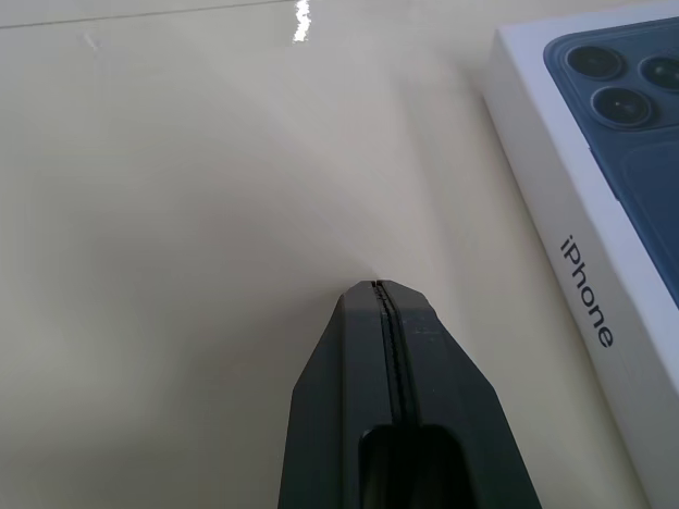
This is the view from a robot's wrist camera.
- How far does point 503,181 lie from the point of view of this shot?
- Roughly 123 mm
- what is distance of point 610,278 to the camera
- Roughly 87 mm
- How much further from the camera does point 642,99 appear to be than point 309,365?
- Roughly 35 mm
